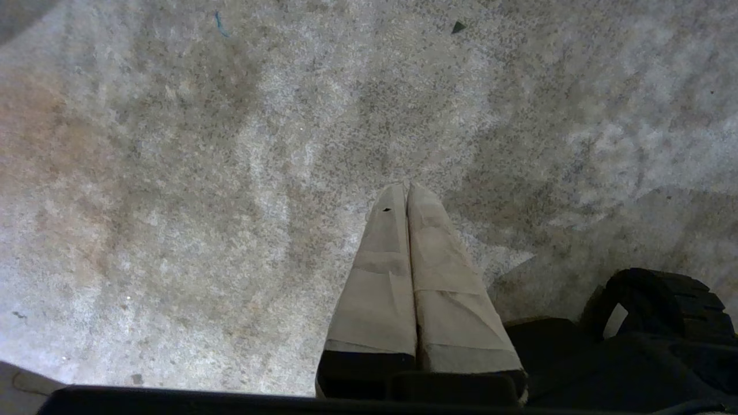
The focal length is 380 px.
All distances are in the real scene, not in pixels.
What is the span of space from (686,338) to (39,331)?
2.657 feet

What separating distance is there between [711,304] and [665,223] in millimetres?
109

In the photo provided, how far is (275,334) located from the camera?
1.748ft

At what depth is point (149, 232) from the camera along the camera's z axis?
485 mm

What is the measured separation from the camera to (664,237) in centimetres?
46.0

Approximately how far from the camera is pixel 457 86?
1.334 feet

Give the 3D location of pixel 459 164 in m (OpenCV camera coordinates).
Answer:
(0.107, -0.058, 0.437)

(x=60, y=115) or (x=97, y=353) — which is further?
(x=97, y=353)

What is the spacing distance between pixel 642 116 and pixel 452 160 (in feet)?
0.691

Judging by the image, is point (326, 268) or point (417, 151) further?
point (326, 268)

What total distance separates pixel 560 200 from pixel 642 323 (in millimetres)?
158

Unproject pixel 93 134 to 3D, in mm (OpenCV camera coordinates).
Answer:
(-328, -95, 444)

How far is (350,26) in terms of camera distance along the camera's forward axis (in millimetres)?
390

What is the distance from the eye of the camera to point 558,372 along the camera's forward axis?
32.3cm

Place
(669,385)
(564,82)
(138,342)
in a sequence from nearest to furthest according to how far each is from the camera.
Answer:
(669,385), (564,82), (138,342)

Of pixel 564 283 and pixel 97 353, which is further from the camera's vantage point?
pixel 97 353

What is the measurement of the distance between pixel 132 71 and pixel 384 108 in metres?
0.284

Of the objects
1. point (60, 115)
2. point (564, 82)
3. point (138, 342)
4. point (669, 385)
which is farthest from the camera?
point (138, 342)

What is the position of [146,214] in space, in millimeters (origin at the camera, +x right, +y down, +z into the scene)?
(-285, 1, 477)

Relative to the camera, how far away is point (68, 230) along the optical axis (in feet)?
1.618

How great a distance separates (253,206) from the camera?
466mm

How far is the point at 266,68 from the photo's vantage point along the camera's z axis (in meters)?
0.408

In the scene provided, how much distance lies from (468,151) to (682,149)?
240 millimetres
